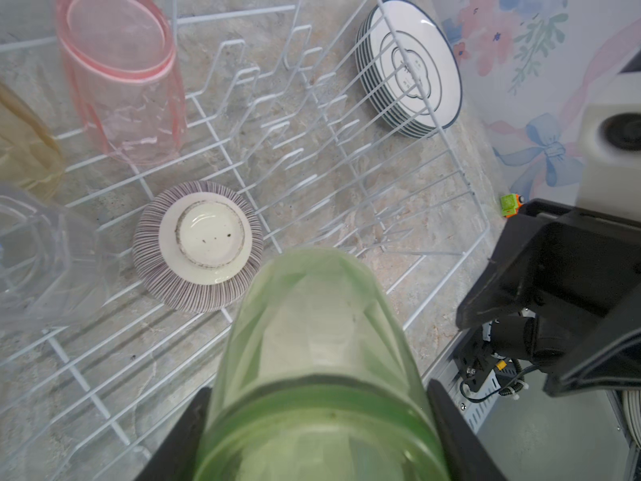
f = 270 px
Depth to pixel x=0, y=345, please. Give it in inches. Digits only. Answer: 7.4
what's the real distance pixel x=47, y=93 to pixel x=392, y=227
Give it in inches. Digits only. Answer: 16.0
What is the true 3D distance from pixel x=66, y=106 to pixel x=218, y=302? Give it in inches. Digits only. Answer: 8.6
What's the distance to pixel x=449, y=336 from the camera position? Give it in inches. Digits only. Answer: 17.1
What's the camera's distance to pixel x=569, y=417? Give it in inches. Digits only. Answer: 22.3
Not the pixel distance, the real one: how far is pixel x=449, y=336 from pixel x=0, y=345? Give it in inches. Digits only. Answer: 20.2
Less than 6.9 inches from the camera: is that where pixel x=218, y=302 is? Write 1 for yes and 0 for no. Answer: 0
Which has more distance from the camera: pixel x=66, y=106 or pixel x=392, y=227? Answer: pixel x=392, y=227
